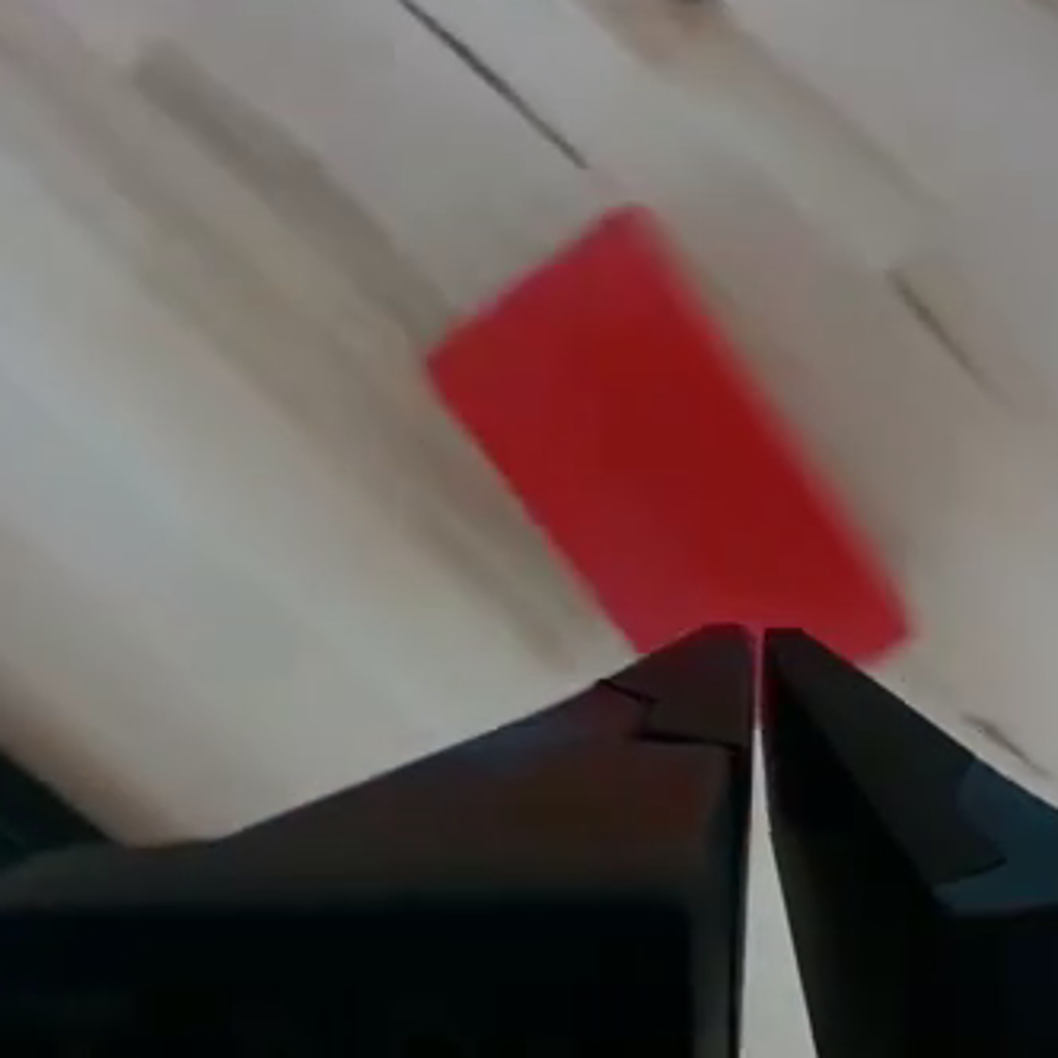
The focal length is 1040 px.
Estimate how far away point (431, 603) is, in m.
0.145
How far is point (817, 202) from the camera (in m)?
0.123
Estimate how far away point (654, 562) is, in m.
0.128
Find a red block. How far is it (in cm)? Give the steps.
Pixel: (603, 396)
Endpoints: (563, 552), (774, 414)
Size in the image = √((774 - 563)² + (552 - 414)²) = 252 px
Physical size ≈ 3.1 cm
Distance from the camera = focal length · physical size / size in the image = 1040 · 3.1 / 252 = 12.8 cm
